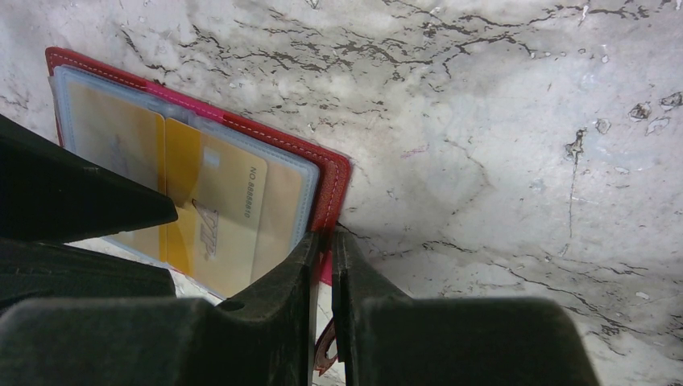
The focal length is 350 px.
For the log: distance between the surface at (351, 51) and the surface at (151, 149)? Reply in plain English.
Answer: Around 10.2 cm.
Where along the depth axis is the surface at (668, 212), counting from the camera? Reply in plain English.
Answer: Roughly 10.5 cm from the viewpoint.
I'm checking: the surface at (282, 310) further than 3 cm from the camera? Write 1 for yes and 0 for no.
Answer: 1
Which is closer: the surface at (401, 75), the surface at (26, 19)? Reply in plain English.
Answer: The surface at (401, 75), I think.
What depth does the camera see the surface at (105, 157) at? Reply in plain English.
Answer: Close to 17.0 cm.
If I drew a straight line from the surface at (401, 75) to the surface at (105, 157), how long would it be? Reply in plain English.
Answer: 14.7 cm
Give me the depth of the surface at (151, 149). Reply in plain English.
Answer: Its depth is about 15.8 cm.
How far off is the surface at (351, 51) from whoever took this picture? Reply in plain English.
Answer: I'd say 12.0 cm.
